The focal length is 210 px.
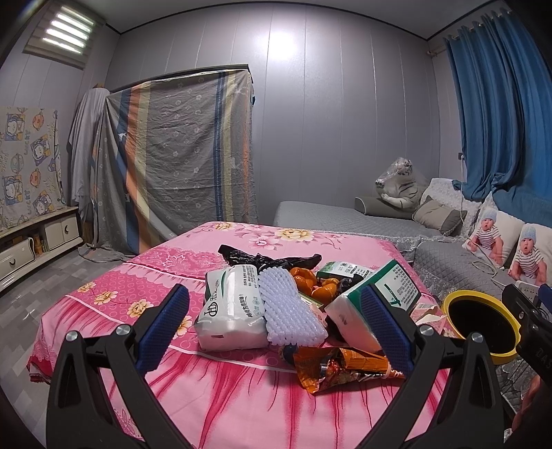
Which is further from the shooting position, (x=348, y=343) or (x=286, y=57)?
(x=286, y=57)

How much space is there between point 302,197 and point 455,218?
1.503 metres

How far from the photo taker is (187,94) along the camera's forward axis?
4.525 ft

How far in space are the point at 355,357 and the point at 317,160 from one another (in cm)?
204.4

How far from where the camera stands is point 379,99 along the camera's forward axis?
1.852 m

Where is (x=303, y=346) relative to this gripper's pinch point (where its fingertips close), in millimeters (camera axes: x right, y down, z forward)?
(28, 91, 61)

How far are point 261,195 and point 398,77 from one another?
2200 millimetres

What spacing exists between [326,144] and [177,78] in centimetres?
155.3

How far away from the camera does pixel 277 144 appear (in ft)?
6.572

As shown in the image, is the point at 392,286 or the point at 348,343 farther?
the point at 392,286

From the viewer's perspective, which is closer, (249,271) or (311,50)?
(249,271)

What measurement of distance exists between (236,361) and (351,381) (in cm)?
13.8

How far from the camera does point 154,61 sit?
1685 mm

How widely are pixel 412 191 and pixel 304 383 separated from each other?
222.6 cm

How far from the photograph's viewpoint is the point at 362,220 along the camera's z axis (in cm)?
160.6

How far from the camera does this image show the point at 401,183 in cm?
184.9

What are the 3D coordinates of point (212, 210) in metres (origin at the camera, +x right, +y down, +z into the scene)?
(-0.504, -0.112, 1.610)

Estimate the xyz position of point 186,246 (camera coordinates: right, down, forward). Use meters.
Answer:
(-0.258, 0.062, 0.567)

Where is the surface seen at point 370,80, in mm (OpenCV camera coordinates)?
(1047, -1607, 1794)

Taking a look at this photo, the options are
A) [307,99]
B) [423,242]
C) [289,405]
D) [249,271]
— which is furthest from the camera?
[307,99]

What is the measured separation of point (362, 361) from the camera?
0.178 metres

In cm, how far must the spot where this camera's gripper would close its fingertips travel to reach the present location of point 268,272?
19.2

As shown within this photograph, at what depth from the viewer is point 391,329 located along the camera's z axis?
7.6 centimetres

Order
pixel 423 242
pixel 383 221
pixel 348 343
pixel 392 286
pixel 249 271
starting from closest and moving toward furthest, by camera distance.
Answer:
pixel 348 343 → pixel 392 286 → pixel 249 271 → pixel 423 242 → pixel 383 221

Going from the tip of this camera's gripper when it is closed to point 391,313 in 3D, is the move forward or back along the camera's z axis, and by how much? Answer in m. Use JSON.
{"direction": "back", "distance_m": 0.048}

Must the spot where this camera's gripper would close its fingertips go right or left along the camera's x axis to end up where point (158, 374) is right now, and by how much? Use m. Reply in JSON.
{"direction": "left", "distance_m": 0.136}

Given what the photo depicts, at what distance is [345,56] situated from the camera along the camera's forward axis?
5.654 ft
